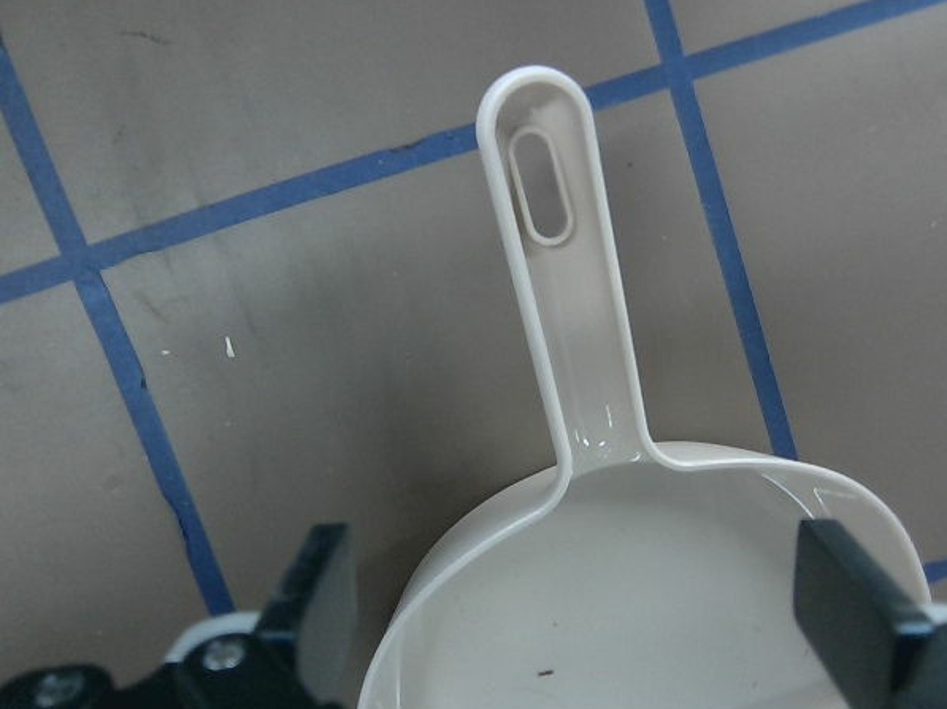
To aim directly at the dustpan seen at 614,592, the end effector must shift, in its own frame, down.
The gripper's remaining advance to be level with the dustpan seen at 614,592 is 13 cm.
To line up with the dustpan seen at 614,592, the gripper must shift right.
